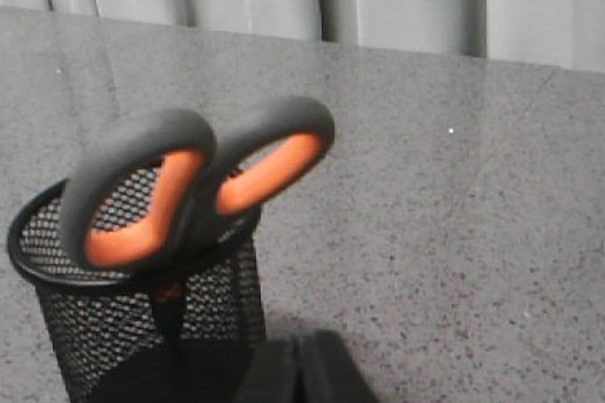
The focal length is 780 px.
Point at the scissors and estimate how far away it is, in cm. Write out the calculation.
Position in the image: (202, 194)
Opposite edges: (71, 256), (289, 96)
Size in the image = sqrt((289 - 71)^2 + (256 - 96)^2) = 270 px
True size: about 7.5 cm
Distance from the camera = focal length * true size / size in the image = 780 * 7.5 / 270 = 21.7 cm
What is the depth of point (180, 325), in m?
0.248
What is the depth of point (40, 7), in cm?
88.4
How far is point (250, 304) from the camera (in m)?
0.264
